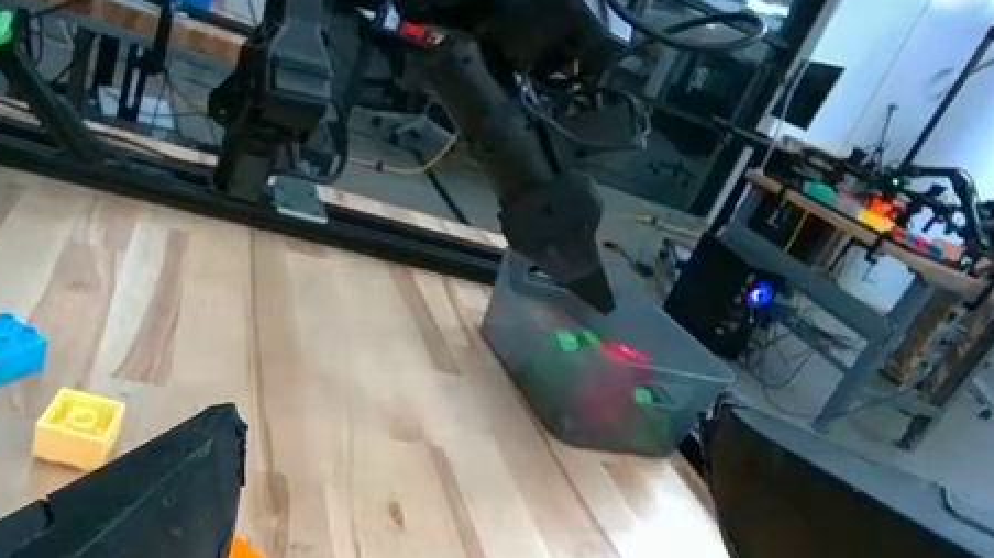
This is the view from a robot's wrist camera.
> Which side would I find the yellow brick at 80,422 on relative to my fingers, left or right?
left
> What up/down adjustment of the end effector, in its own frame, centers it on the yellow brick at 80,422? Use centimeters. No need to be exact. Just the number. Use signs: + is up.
-11
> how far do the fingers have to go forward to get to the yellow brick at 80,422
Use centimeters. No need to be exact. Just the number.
21
